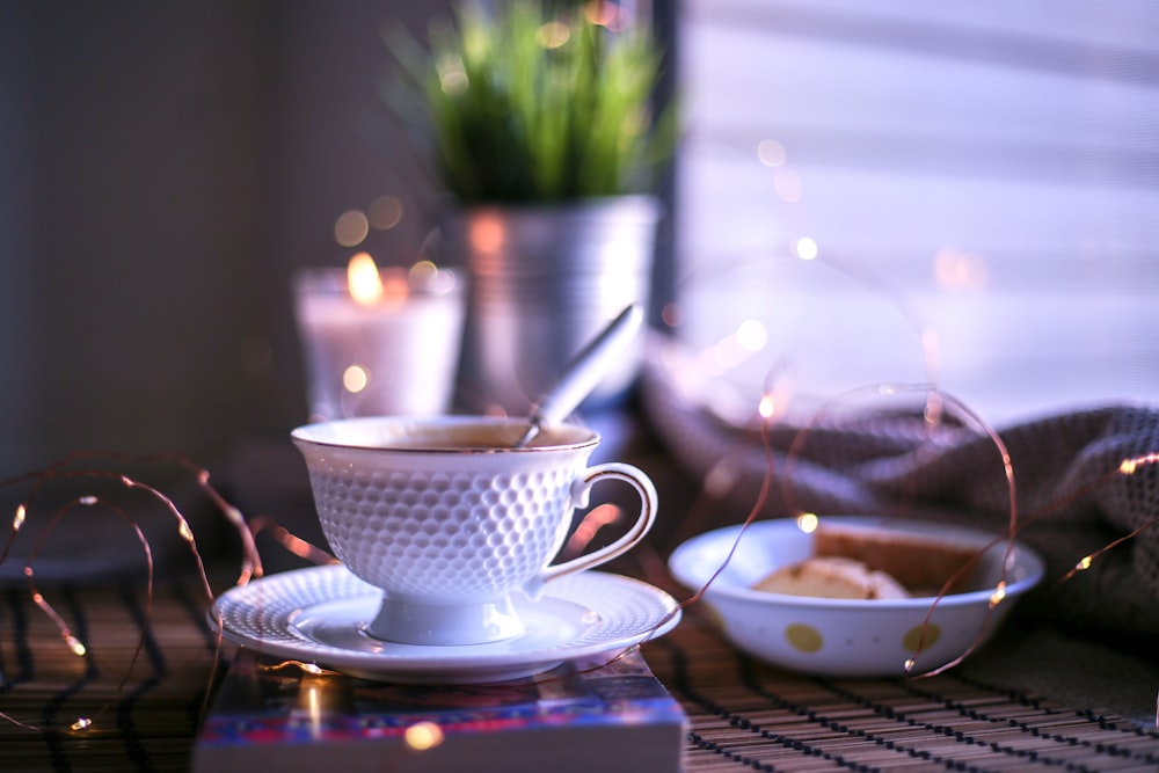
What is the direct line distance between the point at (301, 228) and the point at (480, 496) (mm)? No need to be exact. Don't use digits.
Six hundred forty-nine millimetres.
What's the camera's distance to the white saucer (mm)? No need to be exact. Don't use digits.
Five hundred ninety-four millimetres.
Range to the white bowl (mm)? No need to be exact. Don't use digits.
Five hundred eighty-nine millimetres.
